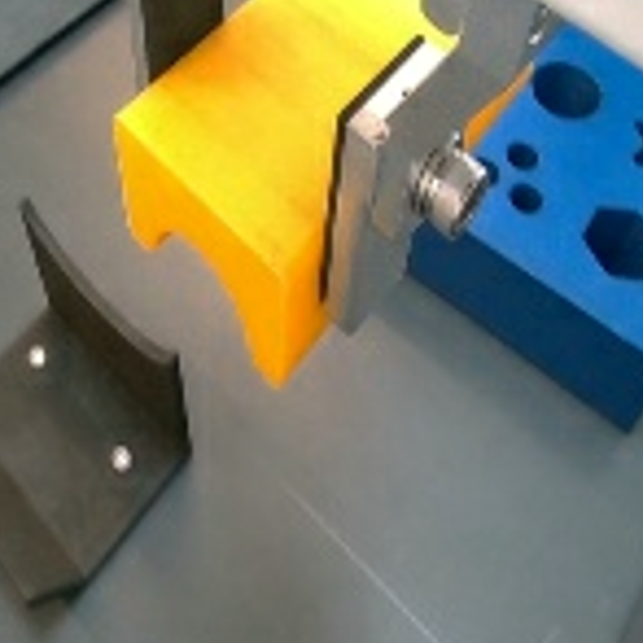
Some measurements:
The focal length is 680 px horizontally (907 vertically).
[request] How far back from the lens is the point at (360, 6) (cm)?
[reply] 15.3 cm
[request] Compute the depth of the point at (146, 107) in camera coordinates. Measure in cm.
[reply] 13.8 cm
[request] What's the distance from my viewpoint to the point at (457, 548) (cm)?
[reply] 36.3 cm
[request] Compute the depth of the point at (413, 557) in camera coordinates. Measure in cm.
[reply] 35.9 cm
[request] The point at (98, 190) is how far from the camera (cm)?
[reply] 46.3 cm
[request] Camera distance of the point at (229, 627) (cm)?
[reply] 33.5 cm
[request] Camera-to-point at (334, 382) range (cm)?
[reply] 40.4 cm
